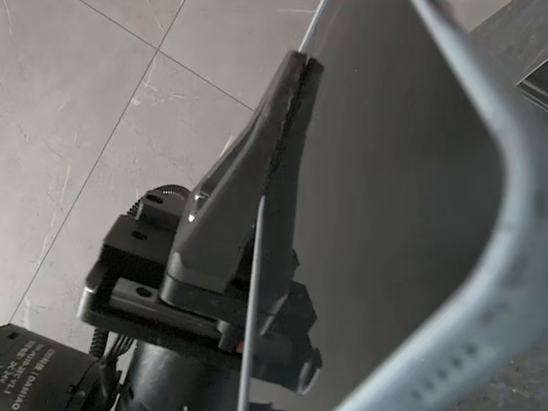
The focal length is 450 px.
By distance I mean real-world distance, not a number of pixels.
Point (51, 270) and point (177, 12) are 422 mm apart.
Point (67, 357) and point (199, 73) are 588 mm apart.
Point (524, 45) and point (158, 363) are 590 mm apart.
